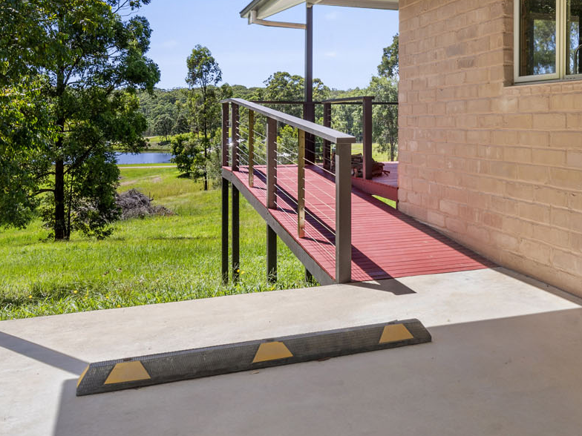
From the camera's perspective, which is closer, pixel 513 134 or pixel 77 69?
pixel 513 134

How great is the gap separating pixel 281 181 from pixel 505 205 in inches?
141

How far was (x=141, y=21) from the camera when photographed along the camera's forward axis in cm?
1454

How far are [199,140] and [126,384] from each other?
20177 millimetres

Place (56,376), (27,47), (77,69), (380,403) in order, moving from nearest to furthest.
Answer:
1. (380,403)
2. (56,376)
3. (27,47)
4. (77,69)

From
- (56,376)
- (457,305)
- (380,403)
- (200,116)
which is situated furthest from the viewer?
(200,116)

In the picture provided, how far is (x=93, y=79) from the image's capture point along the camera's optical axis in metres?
14.0

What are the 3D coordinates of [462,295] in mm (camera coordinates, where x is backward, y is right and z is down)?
(-3955, 1061, 467)

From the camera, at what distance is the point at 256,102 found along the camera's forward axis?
21.9ft

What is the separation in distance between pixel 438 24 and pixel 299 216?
2055 mm

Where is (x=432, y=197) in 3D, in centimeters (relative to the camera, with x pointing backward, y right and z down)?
(-569, 127, -19)

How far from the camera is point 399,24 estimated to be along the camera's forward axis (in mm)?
6023

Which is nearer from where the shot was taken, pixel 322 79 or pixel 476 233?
pixel 476 233

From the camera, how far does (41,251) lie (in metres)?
12.8

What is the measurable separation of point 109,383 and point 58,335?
0.83 meters

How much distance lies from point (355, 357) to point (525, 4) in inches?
111

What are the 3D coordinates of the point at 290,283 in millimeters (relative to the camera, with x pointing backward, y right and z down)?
(-4663, 25, 439)

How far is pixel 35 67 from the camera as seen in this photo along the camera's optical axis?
1186cm

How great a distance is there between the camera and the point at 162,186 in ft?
72.4

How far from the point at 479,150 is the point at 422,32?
1.45 meters

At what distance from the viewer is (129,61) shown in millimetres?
14063

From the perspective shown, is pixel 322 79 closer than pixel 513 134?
No

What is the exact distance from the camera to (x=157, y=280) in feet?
26.9
